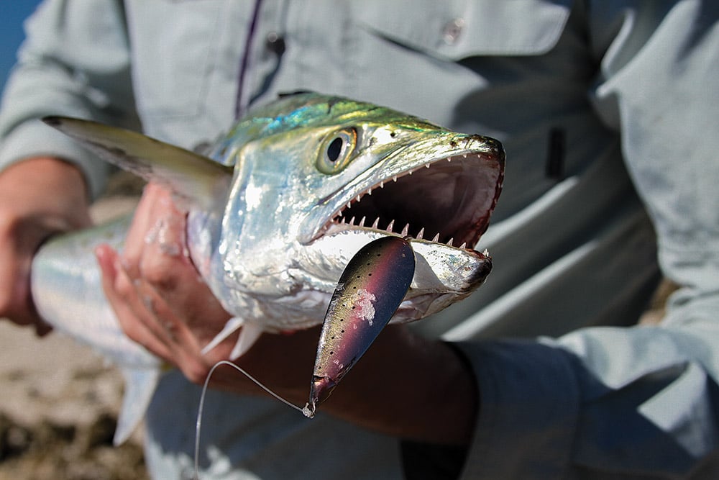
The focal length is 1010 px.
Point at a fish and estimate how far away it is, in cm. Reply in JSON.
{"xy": [286, 222], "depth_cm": 65.7}
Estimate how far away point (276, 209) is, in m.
0.668
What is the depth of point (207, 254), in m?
0.728
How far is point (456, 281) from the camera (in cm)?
56.0
